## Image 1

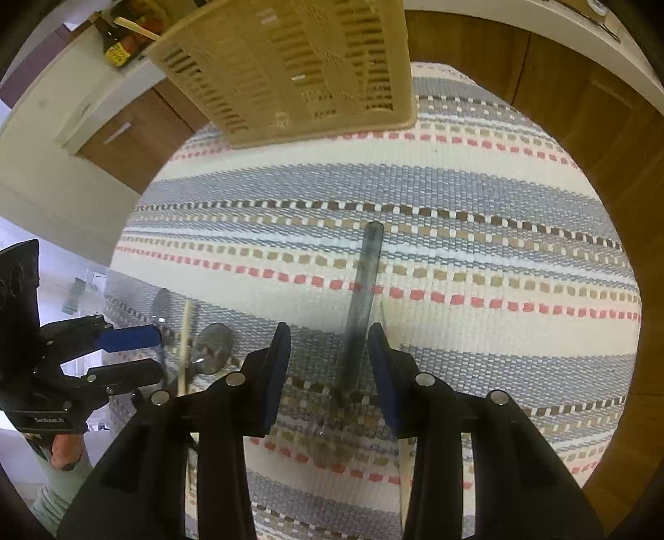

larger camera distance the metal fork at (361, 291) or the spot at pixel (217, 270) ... the spot at pixel (217, 270)
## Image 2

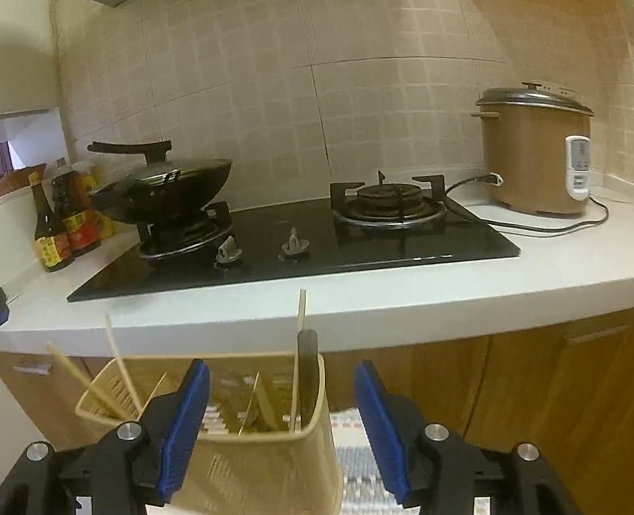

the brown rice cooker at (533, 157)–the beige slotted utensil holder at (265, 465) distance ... 65 centimeters
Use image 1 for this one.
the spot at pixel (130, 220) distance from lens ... 26 centimeters
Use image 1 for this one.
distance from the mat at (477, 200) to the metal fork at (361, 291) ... 10 centimeters
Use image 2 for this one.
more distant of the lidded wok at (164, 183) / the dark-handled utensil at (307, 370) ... the lidded wok
